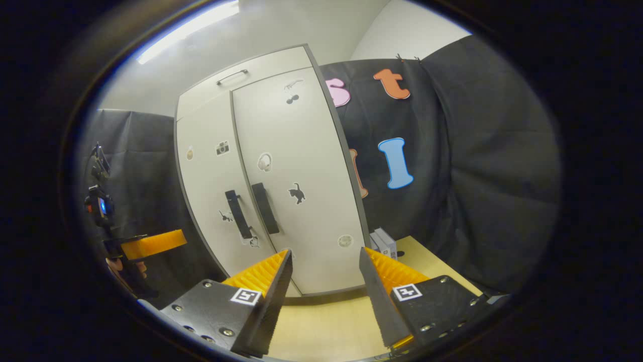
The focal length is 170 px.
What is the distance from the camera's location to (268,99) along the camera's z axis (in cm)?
36.2

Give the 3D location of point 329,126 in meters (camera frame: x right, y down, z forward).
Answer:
(0.017, -0.161, 0.370)

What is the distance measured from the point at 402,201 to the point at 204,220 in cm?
91.5

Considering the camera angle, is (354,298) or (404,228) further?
(404,228)

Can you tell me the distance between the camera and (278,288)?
83 millimetres

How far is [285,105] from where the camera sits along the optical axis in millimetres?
363

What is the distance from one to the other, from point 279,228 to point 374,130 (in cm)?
70.2

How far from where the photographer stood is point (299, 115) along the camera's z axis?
0.37 m

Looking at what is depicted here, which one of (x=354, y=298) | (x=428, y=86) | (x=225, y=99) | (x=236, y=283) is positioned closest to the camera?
(x=236, y=283)

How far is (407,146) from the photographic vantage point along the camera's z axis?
2.447ft

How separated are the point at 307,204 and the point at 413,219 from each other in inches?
29.17

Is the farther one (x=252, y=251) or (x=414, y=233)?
(x=414, y=233)

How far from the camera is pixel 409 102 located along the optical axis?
2.287 ft

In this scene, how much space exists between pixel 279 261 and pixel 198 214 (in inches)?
18.05

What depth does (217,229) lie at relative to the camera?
1.318 ft

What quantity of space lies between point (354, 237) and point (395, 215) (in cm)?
54.9

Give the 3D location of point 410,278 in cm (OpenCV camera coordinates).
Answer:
(5.8, 7.1, 7.9)

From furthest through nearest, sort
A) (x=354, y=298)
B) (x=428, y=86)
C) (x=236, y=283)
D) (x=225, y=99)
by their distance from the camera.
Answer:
(x=428, y=86)
(x=354, y=298)
(x=225, y=99)
(x=236, y=283)

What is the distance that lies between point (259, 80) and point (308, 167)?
0.35m

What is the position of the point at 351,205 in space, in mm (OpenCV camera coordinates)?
(72, 58, 391)

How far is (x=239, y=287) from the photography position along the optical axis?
72mm

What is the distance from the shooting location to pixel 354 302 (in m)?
0.46

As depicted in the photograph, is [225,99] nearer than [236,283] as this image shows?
No
